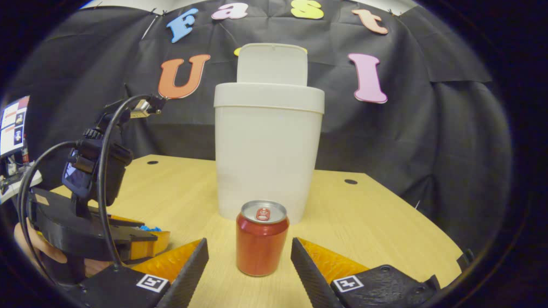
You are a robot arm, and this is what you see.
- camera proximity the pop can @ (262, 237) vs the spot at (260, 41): pop can @ (262, 237)
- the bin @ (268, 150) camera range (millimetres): 298
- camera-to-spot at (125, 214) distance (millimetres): 263
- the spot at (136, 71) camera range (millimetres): 712
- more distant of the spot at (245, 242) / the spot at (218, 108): spot at (218, 108)
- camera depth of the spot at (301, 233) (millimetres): 314
